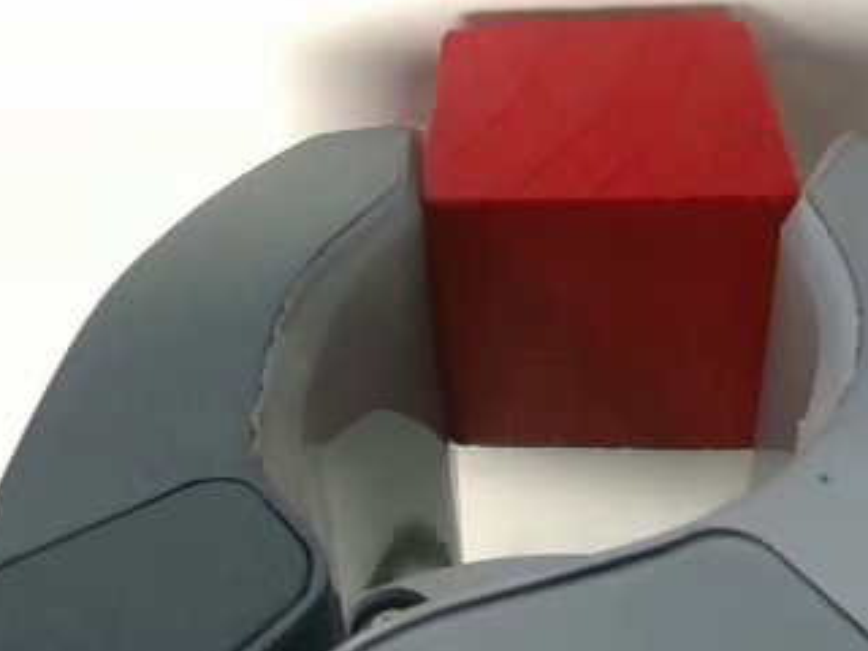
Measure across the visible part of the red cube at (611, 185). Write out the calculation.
Actual size ≈ 5.6 cm
Edges: (611, 14), (611, 446)
Size in the image = 446 − 14 = 432 px
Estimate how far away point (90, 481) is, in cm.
7.7
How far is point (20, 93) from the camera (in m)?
0.168
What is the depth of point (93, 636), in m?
0.067
